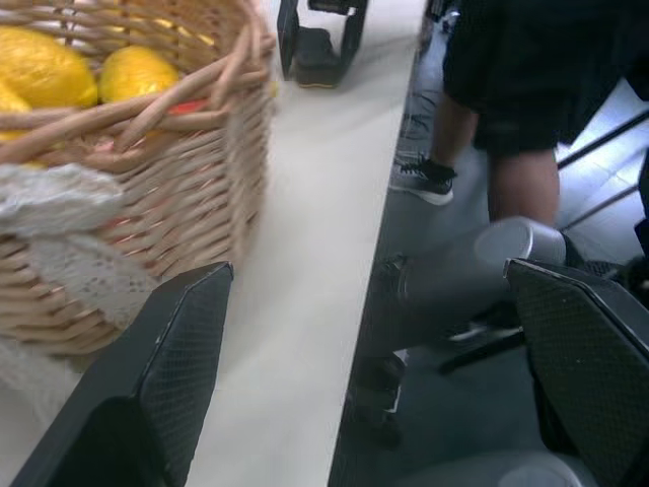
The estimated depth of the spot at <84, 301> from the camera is 12.8 centimeters.
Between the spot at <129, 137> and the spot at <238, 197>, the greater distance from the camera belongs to the spot at <238, 197>.
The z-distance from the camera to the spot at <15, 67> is 19.2 centimeters.
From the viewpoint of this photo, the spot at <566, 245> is 39.2 centimeters away.
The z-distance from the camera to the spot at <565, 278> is 8.1 centimeters.
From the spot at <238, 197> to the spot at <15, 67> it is 13.4 centimeters.
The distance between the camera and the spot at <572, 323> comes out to 7.5 centimeters.
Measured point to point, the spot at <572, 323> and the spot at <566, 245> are 37.2 centimeters apart.
